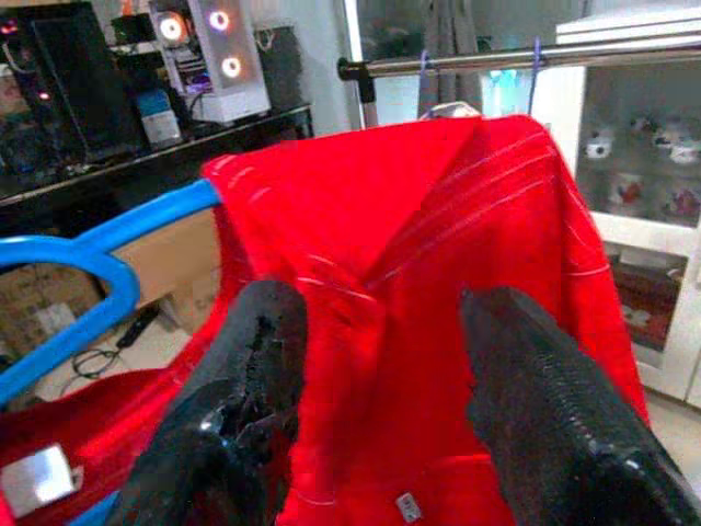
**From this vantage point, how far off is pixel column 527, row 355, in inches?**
Looks like 2.9 inches.

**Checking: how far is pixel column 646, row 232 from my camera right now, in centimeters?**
Looks like 92.1 centimeters.

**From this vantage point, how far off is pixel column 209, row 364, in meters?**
About 0.069 meters.

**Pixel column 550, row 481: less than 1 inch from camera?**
Nope

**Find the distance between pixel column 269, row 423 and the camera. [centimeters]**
It's roughly 6.7 centimeters from the lens.

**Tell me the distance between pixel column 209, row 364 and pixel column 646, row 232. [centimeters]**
The distance is about 107.1 centimeters.

